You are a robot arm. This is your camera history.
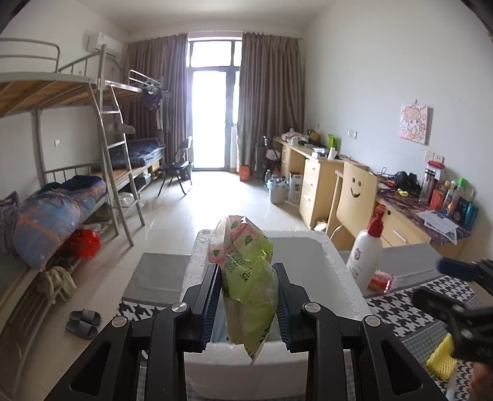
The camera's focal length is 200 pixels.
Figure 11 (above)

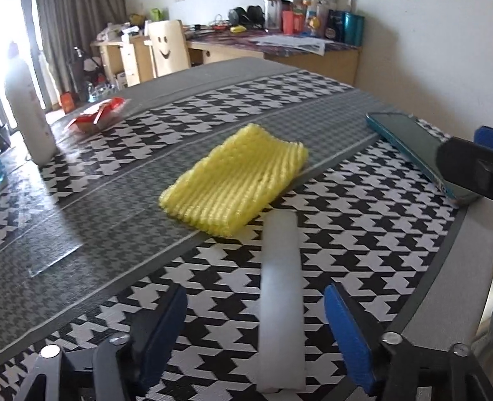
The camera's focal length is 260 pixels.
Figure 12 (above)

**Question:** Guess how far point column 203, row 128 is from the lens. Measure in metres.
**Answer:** 0.261 meters.

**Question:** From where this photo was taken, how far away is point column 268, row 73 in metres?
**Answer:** 0.416 meters.

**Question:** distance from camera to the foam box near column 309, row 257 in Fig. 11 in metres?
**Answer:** 0.250 meters.

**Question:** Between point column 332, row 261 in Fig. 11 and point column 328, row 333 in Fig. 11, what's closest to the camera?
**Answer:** Point column 328, row 333 in Fig. 11.

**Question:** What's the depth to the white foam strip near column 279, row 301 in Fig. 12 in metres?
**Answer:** 0.116 meters.

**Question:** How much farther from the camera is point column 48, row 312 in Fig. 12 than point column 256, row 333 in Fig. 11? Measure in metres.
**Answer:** 0.027 meters.

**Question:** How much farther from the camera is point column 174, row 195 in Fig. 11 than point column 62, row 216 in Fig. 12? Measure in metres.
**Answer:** 2.425 meters.

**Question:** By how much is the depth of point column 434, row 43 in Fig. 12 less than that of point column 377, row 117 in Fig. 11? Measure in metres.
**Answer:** 0.867 meters.

